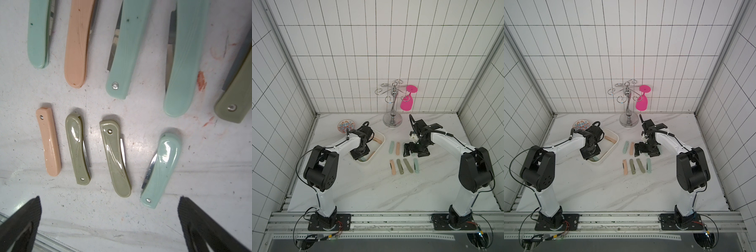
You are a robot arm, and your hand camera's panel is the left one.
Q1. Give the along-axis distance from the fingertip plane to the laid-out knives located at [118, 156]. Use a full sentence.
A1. The gripper's remaining advance to be level with the laid-out knives located at [118, 156] is 6.9 cm.

